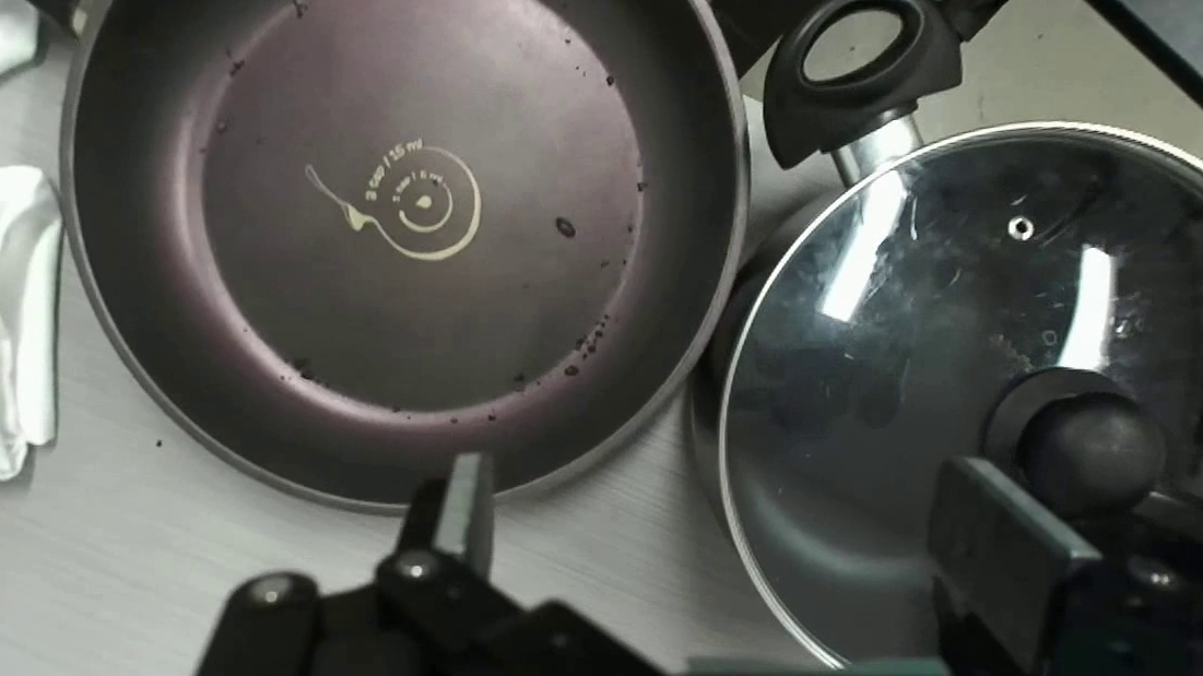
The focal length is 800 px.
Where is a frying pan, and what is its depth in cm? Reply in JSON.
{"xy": [414, 328], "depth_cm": 44.1}
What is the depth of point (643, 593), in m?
0.451
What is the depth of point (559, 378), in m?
0.442
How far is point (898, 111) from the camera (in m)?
0.330
